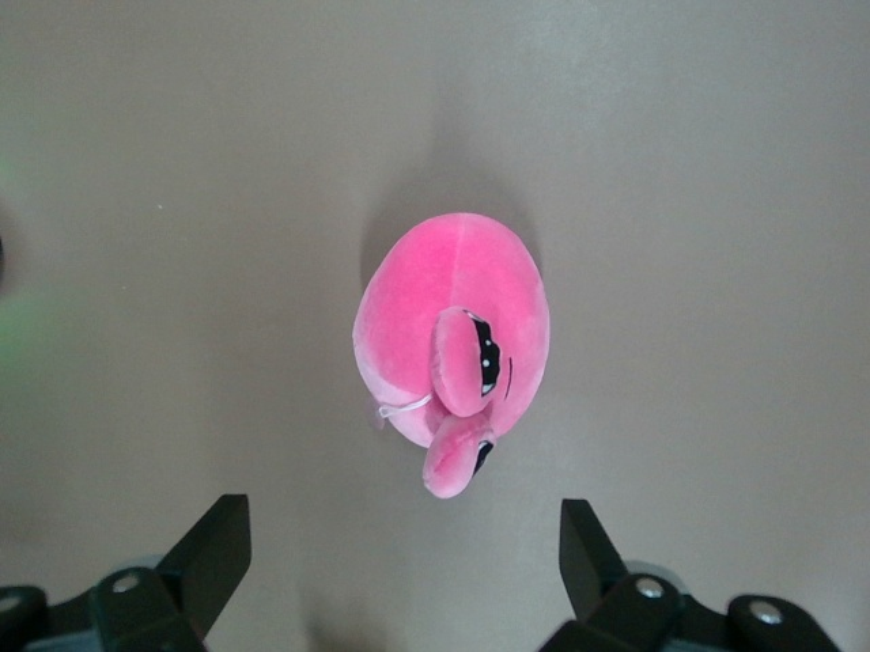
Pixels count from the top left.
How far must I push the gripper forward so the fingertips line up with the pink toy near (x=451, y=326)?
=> 5.8 in ahead.
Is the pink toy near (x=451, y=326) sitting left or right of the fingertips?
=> Should be right.
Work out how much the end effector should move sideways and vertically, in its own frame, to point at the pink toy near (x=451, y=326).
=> It's 0.7 in right and 2.1 in up.
